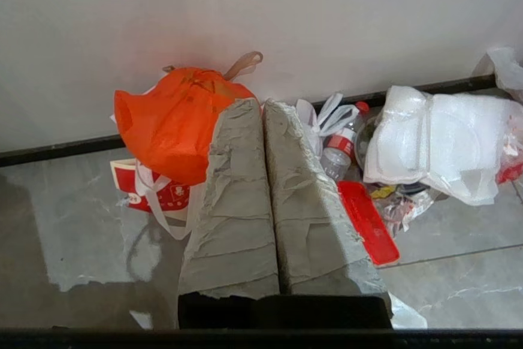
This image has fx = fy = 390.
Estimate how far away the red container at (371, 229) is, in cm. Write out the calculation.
Real span ≈ 17.0 cm
Opposite edges: (345, 181), (389, 263)
Span in the image = √((389 − 345)² + (263 − 181)²) = 93 px
Depth = focal length × real span ÷ span in the image = 390 × 17.0 ÷ 93 = 71.3 cm
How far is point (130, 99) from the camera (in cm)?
60.9
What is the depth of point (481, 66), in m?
0.852
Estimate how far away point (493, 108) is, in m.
0.731
